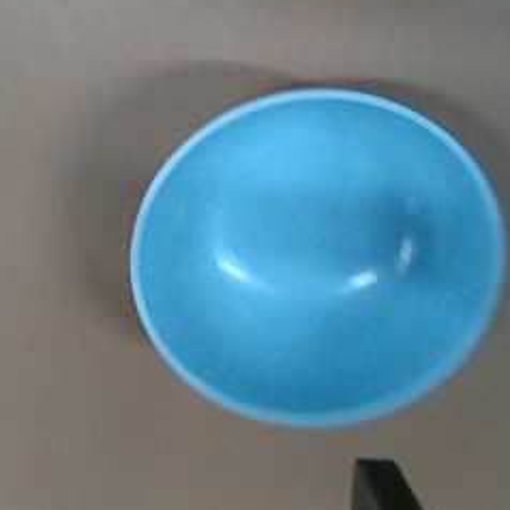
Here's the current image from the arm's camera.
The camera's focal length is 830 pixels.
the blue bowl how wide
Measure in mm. approximately 139mm
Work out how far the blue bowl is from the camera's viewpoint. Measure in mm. approximately 356mm
